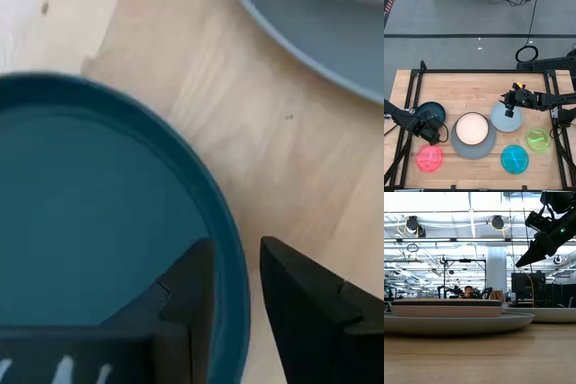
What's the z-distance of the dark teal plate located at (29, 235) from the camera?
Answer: about 17.7 cm
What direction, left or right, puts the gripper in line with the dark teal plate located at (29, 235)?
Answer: left
